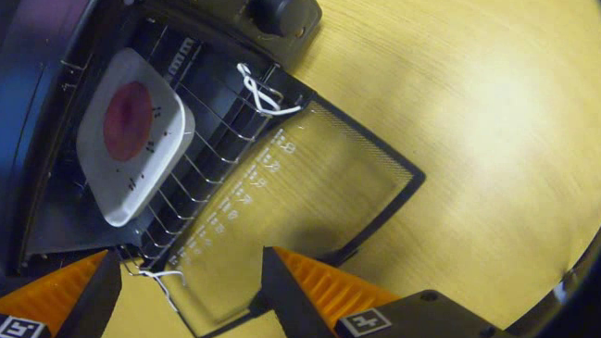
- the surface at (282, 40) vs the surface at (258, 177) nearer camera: The surface at (282, 40).
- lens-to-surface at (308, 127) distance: 252mm.
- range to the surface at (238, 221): 284mm.
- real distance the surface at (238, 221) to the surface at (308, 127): 121mm.
